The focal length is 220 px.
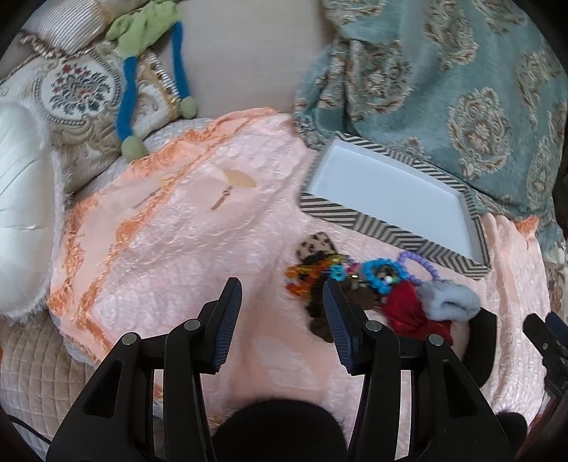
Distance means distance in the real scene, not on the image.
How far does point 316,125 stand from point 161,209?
35.5 cm

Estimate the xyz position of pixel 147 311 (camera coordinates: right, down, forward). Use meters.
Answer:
(-0.136, 0.080, 0.182)

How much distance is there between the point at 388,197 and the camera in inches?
13.47

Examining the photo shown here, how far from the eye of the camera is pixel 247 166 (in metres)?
0.378

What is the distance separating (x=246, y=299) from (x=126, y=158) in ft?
1.347

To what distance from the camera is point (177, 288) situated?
0.199 meters

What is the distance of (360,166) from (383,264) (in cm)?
22.6

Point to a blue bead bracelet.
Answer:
(382, 272)

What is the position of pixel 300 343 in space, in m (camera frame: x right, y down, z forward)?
(0.019, 0.105, 0.189)

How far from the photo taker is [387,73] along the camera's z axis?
367mm

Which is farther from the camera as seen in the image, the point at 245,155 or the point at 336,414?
the point at 245,155

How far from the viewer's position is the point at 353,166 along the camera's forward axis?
389 mm

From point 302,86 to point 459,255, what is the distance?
0.447 m

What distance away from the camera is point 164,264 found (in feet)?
0.689

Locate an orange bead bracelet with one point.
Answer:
[305, 277]

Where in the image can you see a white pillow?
[21, 198]

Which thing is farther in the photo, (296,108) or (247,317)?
(296,108)

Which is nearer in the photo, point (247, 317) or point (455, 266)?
point (247, 317)

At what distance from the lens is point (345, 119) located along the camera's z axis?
44.4cm

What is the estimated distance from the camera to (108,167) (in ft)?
1.269
